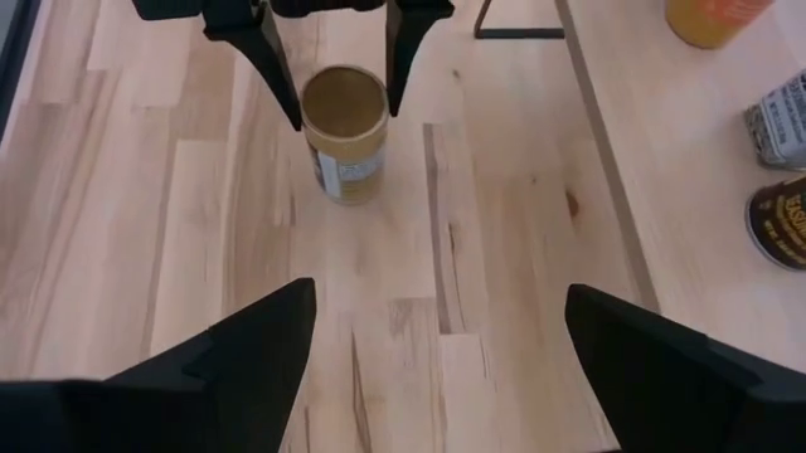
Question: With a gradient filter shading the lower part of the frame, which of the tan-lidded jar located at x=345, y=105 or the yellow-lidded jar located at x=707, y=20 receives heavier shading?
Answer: the tan-lidded jar

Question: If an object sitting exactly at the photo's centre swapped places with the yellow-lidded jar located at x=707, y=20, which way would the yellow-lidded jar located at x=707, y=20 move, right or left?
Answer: left

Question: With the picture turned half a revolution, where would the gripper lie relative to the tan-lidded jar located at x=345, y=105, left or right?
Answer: left

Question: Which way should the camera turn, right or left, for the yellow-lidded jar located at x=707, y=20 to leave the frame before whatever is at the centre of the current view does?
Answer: left

